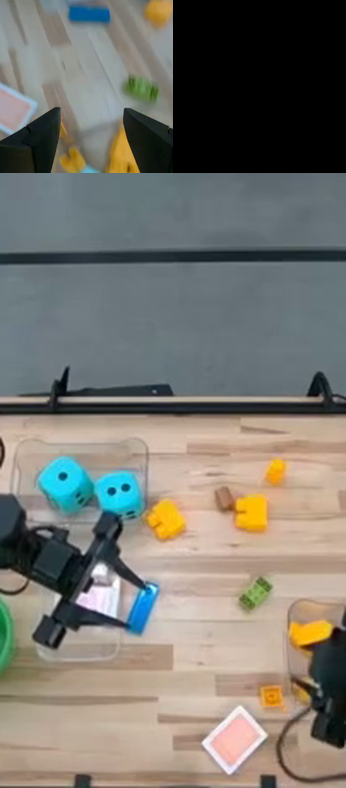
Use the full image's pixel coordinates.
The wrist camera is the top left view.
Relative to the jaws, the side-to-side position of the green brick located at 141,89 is 11 cm to the right.
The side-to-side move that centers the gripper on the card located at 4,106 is 14 cm to the left.
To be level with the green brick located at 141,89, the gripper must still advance 18 cm.
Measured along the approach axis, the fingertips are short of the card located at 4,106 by 14 cm.
